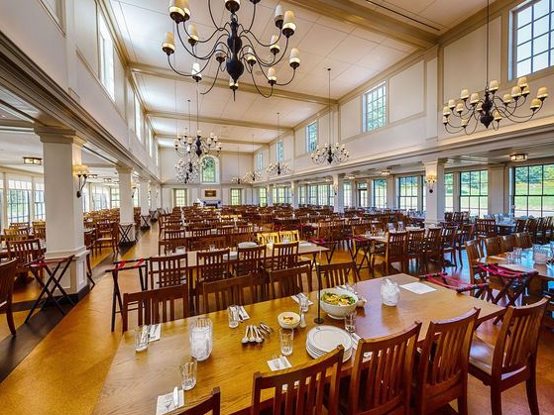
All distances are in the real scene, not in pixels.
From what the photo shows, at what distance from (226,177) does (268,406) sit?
21.5m

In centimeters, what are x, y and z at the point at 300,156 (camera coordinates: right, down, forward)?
(143, -308, 1475)

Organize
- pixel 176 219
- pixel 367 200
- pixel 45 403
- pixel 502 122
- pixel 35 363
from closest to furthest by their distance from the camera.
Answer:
1. pixel 45 403
2. pixel 35 363
3. pixel 502 122
4. pixel 176 219
5. pixel 367 200

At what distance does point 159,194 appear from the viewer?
1894 centimetres

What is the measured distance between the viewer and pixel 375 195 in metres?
14.2

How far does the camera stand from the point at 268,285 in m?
3.33

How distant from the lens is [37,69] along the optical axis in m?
2.53

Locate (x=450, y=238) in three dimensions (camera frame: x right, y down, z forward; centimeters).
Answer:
(401, 70, 571)

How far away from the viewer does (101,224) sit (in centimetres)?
791

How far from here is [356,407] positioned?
50.2 inches

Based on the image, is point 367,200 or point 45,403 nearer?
point 45,403

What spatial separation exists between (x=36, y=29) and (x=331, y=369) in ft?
14.1

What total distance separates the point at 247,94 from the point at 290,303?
9.93 m

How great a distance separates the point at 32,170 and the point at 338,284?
14588 mm

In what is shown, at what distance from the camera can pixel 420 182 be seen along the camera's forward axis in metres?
11.8

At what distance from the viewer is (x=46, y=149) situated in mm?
3730

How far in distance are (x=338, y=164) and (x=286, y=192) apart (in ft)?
33.0

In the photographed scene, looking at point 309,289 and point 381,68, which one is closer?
point 309,289

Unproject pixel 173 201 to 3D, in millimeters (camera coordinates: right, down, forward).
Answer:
(-8783, -554, 20844)

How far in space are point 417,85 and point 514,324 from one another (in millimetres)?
8158

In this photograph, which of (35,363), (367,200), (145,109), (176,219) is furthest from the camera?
(367,200)

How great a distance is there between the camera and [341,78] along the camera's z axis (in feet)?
29.9

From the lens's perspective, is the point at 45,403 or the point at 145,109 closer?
the point at 45,403
